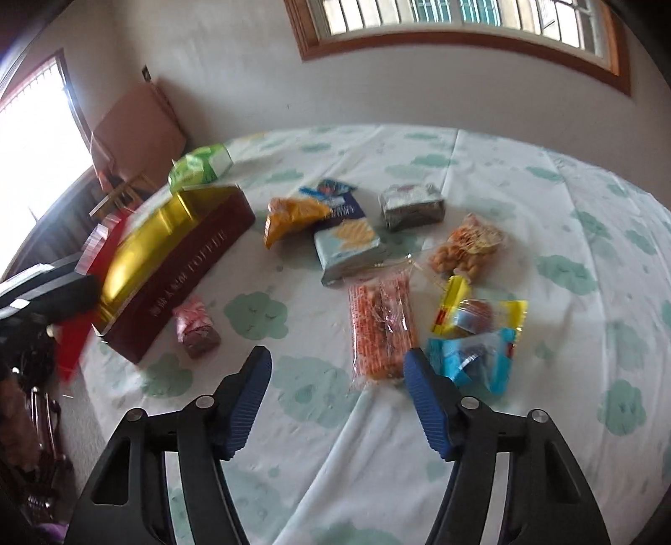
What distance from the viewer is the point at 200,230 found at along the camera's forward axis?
24.3 cm

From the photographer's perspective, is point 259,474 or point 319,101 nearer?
point 259,474

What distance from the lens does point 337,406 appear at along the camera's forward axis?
0.488 ft

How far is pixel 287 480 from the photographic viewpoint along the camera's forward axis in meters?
0.121

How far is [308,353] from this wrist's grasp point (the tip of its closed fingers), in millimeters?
54

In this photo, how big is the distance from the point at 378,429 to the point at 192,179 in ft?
1.811

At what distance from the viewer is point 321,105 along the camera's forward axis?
112.5 centimetres

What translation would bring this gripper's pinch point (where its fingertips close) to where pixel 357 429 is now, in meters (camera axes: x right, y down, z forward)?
(0.011, 0.050, 0.007)

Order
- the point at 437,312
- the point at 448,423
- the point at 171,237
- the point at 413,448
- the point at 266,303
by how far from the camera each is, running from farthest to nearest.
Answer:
the point at 171,237
the point at 266,303
the point at 437,312
the point at 413,448
the point at 448,423

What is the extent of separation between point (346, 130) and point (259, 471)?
59.7 cm

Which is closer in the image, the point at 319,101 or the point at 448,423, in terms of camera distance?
the point at 448,423

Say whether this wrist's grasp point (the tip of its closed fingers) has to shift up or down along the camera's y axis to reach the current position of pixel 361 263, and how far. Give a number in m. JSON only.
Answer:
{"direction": "up", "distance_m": 0.054}

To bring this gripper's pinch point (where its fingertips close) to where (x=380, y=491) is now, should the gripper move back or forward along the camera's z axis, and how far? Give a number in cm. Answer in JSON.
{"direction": "back", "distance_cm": 2.1}

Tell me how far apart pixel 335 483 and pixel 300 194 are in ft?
1.050

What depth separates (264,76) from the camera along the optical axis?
1.099 metres

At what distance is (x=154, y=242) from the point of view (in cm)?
33.7

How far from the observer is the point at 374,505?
0.337 feet

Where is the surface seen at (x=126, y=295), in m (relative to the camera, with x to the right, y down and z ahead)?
(-0.307, 0.017, 0.285)

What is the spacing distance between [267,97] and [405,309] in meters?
1.619

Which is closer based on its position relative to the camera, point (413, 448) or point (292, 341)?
point (413, 448)

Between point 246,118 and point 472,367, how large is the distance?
1.868 m

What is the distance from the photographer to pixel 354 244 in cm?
21.7

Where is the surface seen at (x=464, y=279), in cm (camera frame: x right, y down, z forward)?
(8.8, -0.3, 16.2)

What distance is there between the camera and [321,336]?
0.185 metres

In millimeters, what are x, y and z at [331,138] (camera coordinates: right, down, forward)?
(-11, -303, 476)

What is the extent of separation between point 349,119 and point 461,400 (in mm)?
1368

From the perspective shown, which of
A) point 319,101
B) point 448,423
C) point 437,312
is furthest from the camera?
point 319,101
